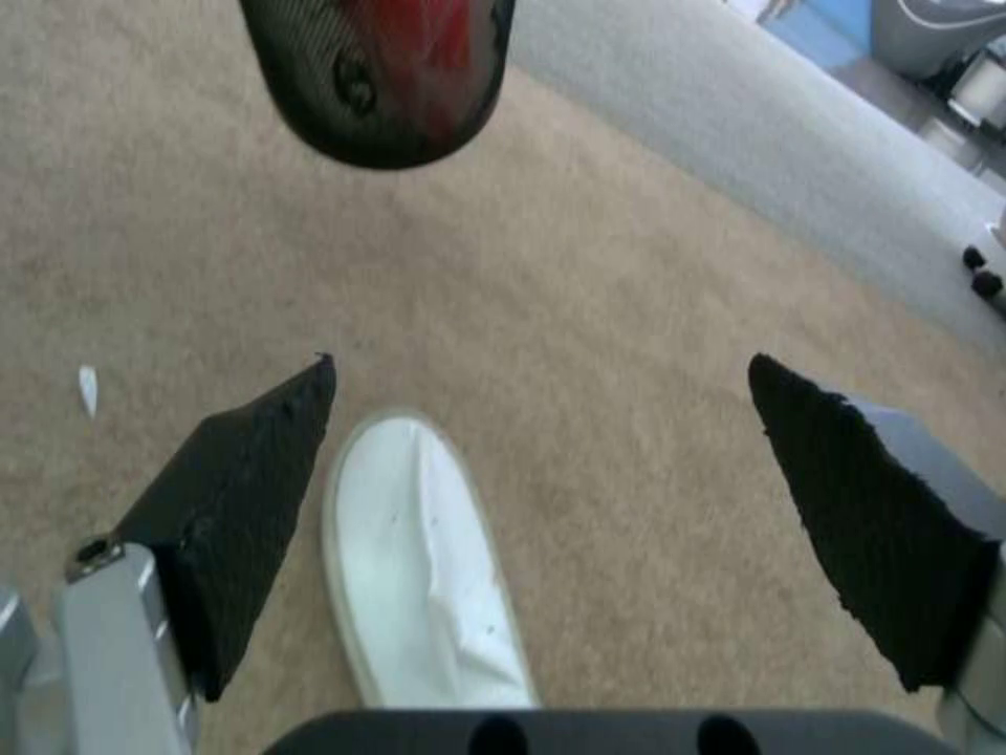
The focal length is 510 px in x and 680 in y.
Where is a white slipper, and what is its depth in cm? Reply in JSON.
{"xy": [417, 588], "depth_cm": 31.2}
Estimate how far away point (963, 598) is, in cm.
7.3
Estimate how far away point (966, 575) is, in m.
0.073
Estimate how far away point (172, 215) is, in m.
0.409
